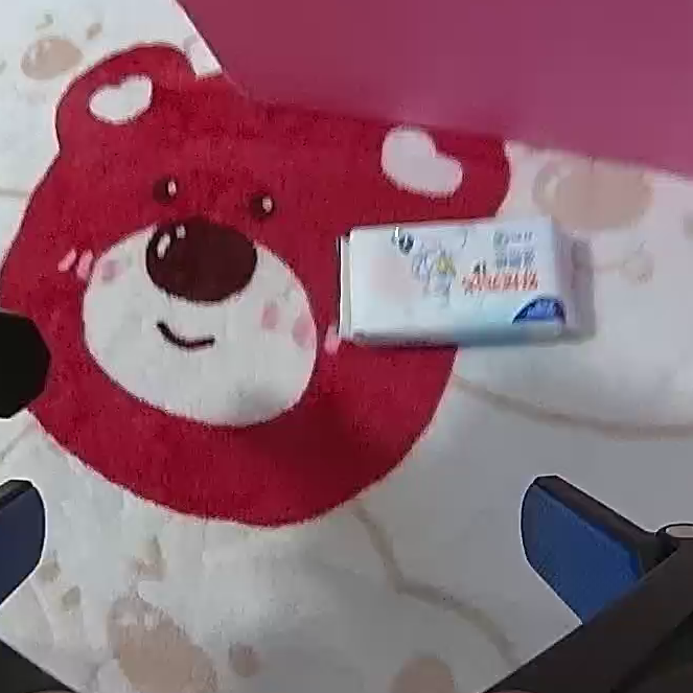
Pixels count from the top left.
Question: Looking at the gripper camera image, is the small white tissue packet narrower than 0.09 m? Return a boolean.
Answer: true

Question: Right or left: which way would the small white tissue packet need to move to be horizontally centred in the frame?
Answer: left

